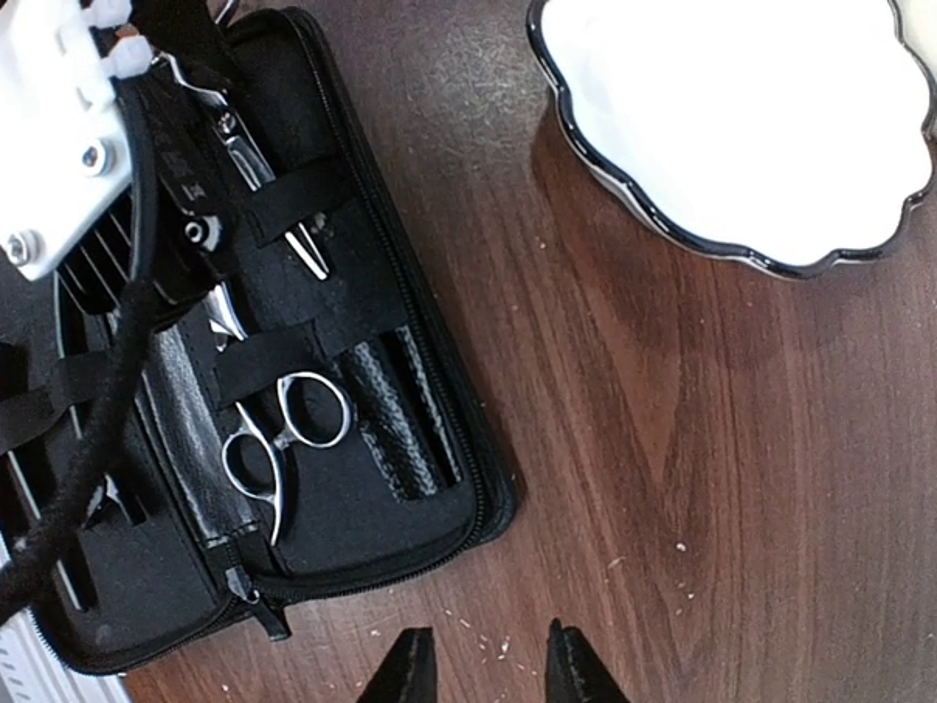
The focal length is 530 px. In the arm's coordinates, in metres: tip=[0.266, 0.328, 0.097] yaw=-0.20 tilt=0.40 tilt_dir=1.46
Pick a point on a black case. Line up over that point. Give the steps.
Black case: at (414, 489)
Spot straight below the gripper: (498, 530)
Gap right in the picture: about -0.027 m
Gap up in the picture: about 0.015 m
Picture right, in the arm's axes = (cos(yaw), sin(yaw)) = (cos(-0.20), sin(-0.20)) = (0.980, -0.199)
Picture up, in the arm's axes = (-sin(yaw), cos(yaw)) = (0.199, 0.980)
Move = gap right * picture right + gap up * picture up = -0.027 * (0.980, -0.199) + 0.015 * (0.199, 0.980) = (-0.023, 0.020) m
Target = tip + move = (0.266, 0.328) + (-0.023, 0.020) = (0.243, 0.348) m
Length of the move = sqrt((-0.023)^2 + 0.020^2) = 0.030 m
Lined up before moving (within 0.02 m)? 0.030 >= 0.02, so no
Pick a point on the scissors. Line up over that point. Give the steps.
Scissors: at (221, 311)
Spot straight below the gripper: (498, 530)
Gap right in the picture: about -0.093 m
Gap up in the picture: about 0.076 m
Picture right, in the arm's axes = (cos(yaw), sin(yaw)) = (cos(-0.20), sin(-0.20)) = (0.980, -0.199)
Picture up, in the arm's axes = (-sin(yaw), cos(yaw)) = (0.199, 0.980)
Move = gap right * picture right + gap up * picture up = -0.093 * (0.980, -0.199) + 0.076 * (0.199, 0.980) = (-0.076, 0.093) m
Target = tip + move = (0.266, 0.328) + (-0.076, 0.093) = (0.190, 0.421) m
Length of the move = sqrt((-0.076)^2 + 0.093^2) = 0.120 m
Lined up before moving (within 0.02 m)? 0.120 >= 0.02, so no
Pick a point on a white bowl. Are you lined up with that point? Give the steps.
White bowl: at (759, 128)
Spot straight below the gripper: (498, 530)
Gap right in the picture: about 0.078 m
Gap up in the picture: about 0.121 m
Picture right, in the arm's axes = (cos(yaw), sin(yaw)) = (cos(-0.20), sin(-0.20)) = (0.980, -0.199)
Picture up, in the arm's axes = (-sin(yaw), cos(yaw)) = (0.199, 0.980)
Move = gap right * picture right + gap up * picture up = 0.078 * (0.980, -0.199) + 0.121 * (0.199, 0.980) = (0.101, 0.103) m
Target = tip + move = (0.266, 0.328) + (0.101, 0.103) = (0.367, 0.431) m
Length of the move = sqrt(0.101^2 + 0.103^2) = 0.144 m
Lined up (within 0.02 m)? 0.144 >= 0.02, so no
